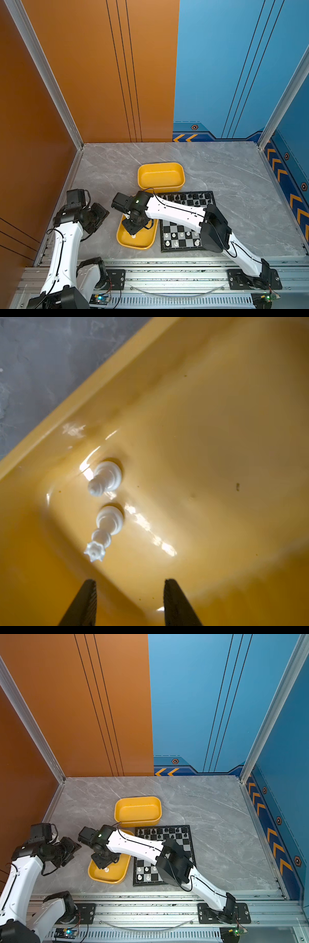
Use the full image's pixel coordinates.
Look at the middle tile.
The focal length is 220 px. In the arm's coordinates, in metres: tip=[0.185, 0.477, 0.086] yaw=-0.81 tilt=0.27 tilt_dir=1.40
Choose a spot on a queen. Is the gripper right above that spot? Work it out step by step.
Queen: at (107, 527)
Going straight down, the gripper lands at: (141, 518)
Gap right in the picture ~ -0.021 m
Gap up in the picture ~ 0.001 m
Picture right, in the arm's axes = (cos(yaw), sin(yaw)) = (cos(-0.81), sin(-0.81)) = (0.689, -0.724)
Picture up, in the arm's axes = (-sin(yaw), cos(yaw)) = (0.724, 0.689)
Move = gap right * picture right + gap up * picture up = -0.021 * (0.689, -0.724) + 0.001 * (0.724, 0.689) = (-0.014, 0.016) m
New position = tip + move = (0.185, 0.477) + (-0.014, 0.016) = (0.171, 0.493) m
Length of the move = sqrt((-0.014)**2 + 0.016**2) = 0.021 m
Lined up (within 0.02 m)? 0.021 >= 0.02, so no
